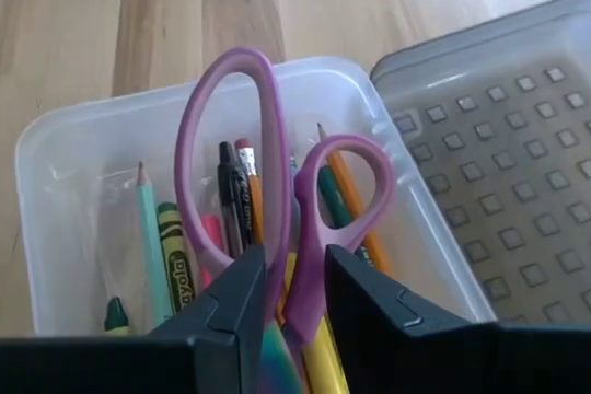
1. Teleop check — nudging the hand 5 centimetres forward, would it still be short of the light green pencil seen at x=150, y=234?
no
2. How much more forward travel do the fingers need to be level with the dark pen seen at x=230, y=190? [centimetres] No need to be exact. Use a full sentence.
The along-axis distance from the fingertips to the dark pen seen at x=230, y=190 works out to 3 centimetres.
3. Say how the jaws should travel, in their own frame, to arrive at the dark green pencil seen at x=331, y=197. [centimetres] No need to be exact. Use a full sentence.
From the current fingertip position, the dark green pencil seen at x=331, y=197 is reached by moving 2 centimetres to the right, 1 centimetre up and 3 centimetres forward.
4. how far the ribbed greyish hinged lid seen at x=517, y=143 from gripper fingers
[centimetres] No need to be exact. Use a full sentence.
The distance separating the ribbed greyish hinged lid seen at x=517, y=143 from the fingertips is 14 centimetres.
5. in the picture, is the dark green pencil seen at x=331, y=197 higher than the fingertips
Yes.
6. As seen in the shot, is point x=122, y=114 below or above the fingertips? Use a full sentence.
In the shot, point x=122, y=114 is above the fingertips.
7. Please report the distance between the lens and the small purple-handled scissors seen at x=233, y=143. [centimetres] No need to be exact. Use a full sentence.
The small purple-handled scissors seen at x=233, y=143 lie at roughly 15 centimetres from the camera.
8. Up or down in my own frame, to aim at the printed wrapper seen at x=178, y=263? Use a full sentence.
For the fingers to point right at the printed wrapper seen at x=178, y=263, the wrist-cam view says move down.
